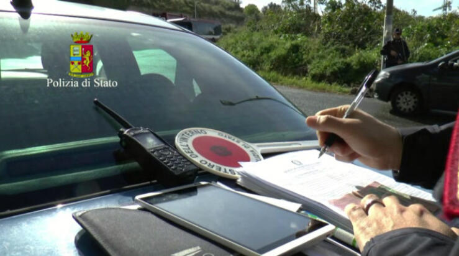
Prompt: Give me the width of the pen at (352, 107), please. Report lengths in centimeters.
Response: 0.9cm

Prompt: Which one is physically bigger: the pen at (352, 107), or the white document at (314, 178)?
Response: the white document

